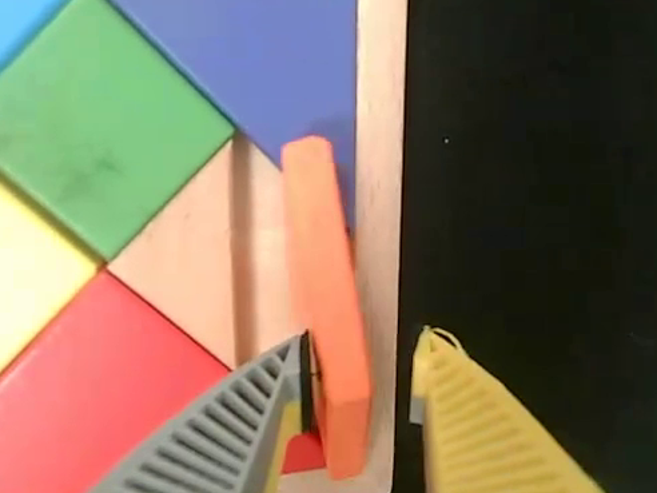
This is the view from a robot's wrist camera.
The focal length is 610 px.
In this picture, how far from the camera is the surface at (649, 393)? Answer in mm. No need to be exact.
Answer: It's about 162 mm away.
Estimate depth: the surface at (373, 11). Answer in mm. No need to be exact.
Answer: Roughly 123 mm.
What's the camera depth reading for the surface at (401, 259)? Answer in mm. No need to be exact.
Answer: Maybe 141 mm.
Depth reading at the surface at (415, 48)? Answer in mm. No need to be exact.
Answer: Somewhere near 132 mm.
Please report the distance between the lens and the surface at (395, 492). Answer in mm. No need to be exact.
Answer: The depth is 151 mm.
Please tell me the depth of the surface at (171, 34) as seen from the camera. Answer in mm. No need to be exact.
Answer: Approximately 117 mm.
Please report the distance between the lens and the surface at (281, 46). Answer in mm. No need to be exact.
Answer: That's 122 mm.
